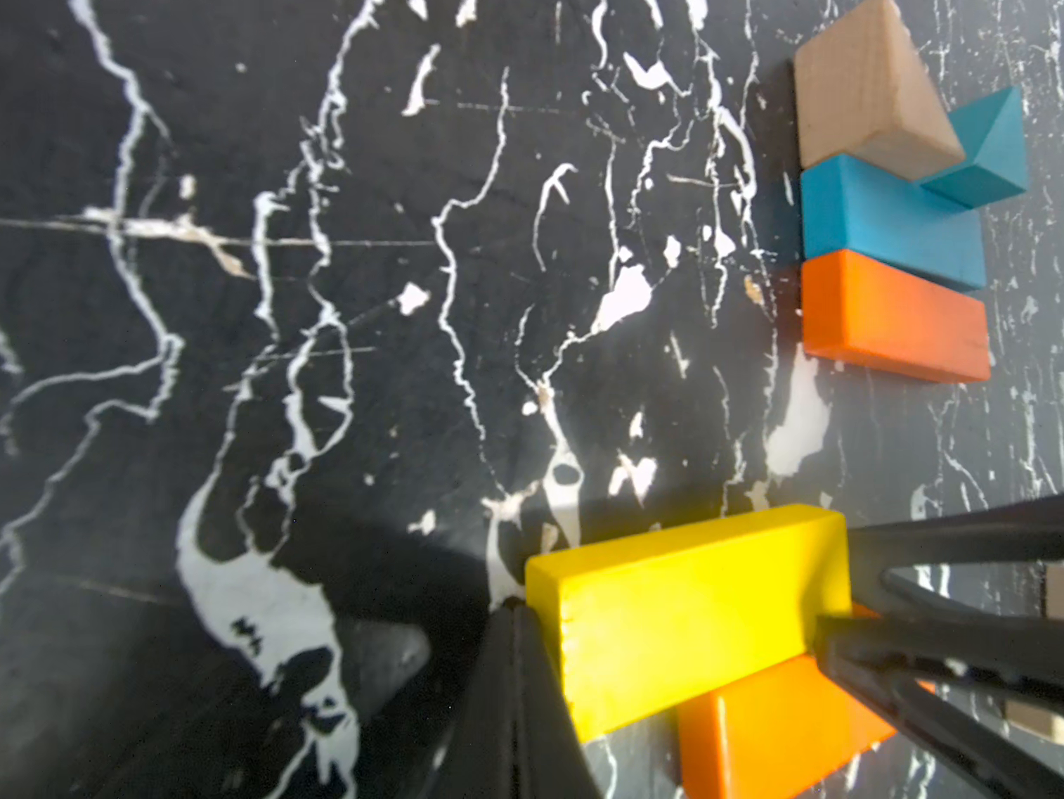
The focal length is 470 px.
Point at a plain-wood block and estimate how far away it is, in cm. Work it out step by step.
Position in the image: (869, 103)
Endpoints: (824, 30), (888, 171)
Span in pixels = sqrt((888 - 824)**2 + (171 - 30)**2) = 155 px
Real span ~ 4.8 cm
Depth = focal length * real span / span in pixels = 470 * 4.8 / 155 = 14.6 cm
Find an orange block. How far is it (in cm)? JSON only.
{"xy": [883, 319], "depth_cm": 14.6}
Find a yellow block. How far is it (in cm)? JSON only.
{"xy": [667, 612], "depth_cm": 8.7}
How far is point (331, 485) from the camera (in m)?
0.088
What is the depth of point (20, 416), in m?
0.071
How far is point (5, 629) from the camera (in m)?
0.068
